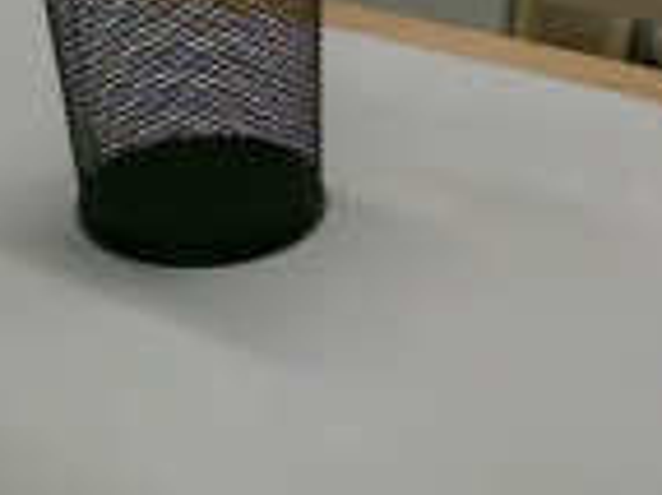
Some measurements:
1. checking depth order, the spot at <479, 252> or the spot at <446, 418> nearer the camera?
spot at <446, 418>
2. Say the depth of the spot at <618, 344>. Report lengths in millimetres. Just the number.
277
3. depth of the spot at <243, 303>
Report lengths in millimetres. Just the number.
292
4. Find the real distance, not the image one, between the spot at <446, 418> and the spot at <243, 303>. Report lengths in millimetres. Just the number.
74
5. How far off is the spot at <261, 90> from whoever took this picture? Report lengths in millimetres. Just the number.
291
